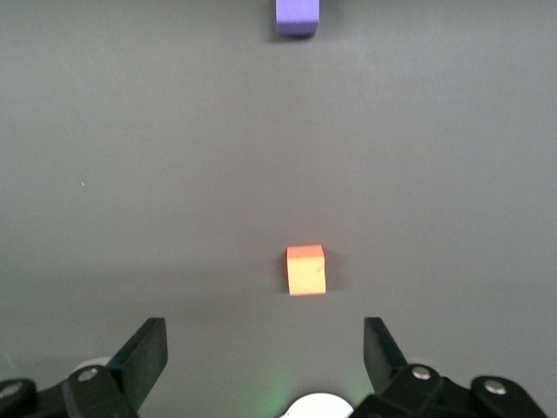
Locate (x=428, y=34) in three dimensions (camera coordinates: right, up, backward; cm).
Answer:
(23.8, 28.3, -53.7)

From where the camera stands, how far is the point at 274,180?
58.6cm

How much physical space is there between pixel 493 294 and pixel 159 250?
61.7 cm

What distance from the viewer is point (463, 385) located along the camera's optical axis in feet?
2.122

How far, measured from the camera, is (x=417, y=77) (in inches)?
21.62

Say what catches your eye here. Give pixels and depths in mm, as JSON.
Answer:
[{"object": "orange block", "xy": [305, 271], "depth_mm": 555}, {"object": "purple block", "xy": [297, 17], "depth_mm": 489}]

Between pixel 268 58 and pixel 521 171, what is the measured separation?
18.55 inches

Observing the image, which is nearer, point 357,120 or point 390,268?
point 357,120

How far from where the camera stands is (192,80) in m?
0.559

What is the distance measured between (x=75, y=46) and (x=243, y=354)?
621 millimetres

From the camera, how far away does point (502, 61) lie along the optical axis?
0.541 meters

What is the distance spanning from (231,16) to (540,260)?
683mm

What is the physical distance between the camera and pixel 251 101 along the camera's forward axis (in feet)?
1.847

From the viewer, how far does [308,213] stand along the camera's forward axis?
23.44 inches

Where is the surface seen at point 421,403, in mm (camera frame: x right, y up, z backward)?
(39, -53, -92)

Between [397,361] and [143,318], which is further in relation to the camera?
[143,318]

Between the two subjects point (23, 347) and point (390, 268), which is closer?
point (390, 268)

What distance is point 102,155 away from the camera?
58.6 cm
